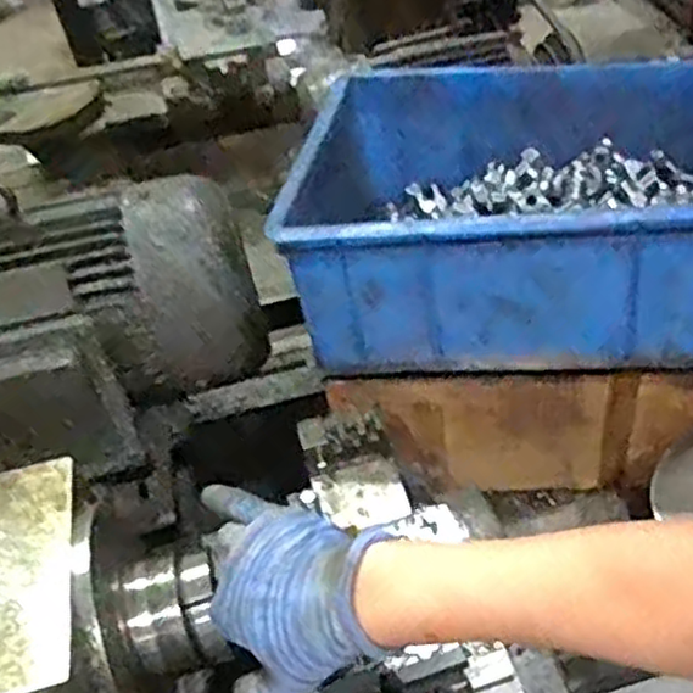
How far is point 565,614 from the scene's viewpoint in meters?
0.336

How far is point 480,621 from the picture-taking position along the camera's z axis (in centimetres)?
36.1

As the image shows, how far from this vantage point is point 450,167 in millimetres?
892

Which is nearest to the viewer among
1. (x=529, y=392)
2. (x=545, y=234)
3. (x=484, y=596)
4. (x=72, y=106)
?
(x=484, y=596)

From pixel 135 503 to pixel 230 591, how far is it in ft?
1.151

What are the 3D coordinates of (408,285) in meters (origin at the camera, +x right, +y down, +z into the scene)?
(0.051, -0.047, 0.662)

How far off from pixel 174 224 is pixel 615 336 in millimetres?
381

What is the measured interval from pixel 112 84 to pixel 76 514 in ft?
3.428

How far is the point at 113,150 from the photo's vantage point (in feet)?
4.596

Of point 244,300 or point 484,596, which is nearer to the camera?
point 484,596

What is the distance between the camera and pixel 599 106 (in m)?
0.819

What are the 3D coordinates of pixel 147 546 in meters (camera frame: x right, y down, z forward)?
(-0.178, 0.182, 0.752)

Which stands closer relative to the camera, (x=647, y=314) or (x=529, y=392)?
(x=647, y=314)

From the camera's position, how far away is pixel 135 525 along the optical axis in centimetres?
74.7

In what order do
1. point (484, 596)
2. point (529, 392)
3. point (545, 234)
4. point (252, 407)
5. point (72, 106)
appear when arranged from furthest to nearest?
1. point (72, 106)
2. point (252, 407)
3. point (529, 392)
4. point (545, 234)
5. point (484, 596)

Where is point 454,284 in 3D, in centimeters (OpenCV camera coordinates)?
(8.6, -4.7, 65.3)

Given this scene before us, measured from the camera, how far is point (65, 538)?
0.469 metres

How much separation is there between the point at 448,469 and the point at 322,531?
37.4 centimetres

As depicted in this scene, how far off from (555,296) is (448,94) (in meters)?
0.306

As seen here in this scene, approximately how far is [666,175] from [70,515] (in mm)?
653

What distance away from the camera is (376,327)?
2.265 ft

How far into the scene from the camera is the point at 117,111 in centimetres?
138.5

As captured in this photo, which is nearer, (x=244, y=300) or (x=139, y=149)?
(x=244, y=300)
